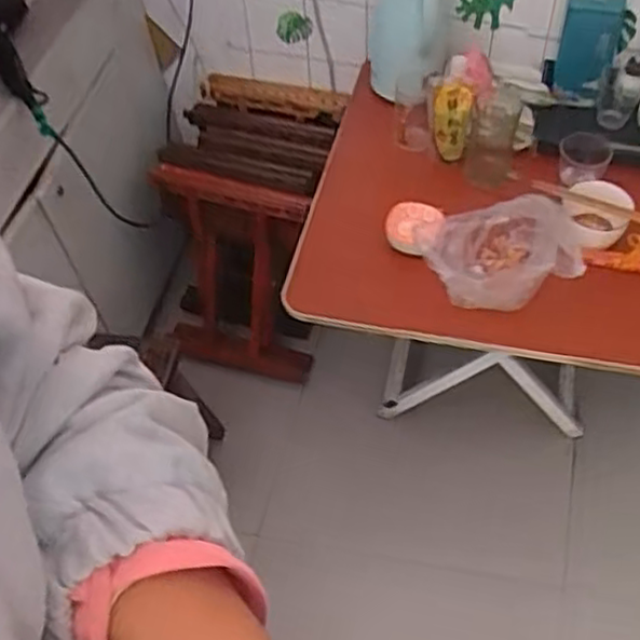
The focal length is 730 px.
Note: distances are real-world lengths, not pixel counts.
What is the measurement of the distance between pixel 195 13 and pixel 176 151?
0.241 m

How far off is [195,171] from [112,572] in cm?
128.8

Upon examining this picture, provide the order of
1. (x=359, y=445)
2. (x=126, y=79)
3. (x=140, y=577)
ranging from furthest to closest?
(x=126, y=79)
(x=359, y=445)
(x=140, y=577)

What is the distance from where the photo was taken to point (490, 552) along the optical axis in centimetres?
131.1

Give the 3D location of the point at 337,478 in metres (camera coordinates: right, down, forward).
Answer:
(0.037, 0.325, 1.449)

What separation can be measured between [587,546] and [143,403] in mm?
1214

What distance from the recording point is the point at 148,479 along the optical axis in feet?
0.948

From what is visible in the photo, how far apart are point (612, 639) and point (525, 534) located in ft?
0.822

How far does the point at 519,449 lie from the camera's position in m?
1.362

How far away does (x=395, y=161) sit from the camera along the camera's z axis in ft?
4.391

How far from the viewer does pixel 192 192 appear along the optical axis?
146.9 centimetres

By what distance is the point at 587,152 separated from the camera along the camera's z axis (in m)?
1.230

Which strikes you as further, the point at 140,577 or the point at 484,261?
the point at 484,261

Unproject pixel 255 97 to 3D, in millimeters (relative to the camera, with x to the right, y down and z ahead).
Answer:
(-114, -414, 1577)

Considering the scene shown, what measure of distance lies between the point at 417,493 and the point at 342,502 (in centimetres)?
15.3

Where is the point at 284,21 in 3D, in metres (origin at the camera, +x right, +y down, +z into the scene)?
(-0.052, -0.527, 1.503)

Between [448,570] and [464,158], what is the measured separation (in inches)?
28.93

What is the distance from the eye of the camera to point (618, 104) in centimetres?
135.8

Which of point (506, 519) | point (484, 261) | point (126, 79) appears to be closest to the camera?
point (484, 261)

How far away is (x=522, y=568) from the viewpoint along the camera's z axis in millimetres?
1291

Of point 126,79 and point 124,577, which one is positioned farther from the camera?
point 126,79

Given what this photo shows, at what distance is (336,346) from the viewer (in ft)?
5.020
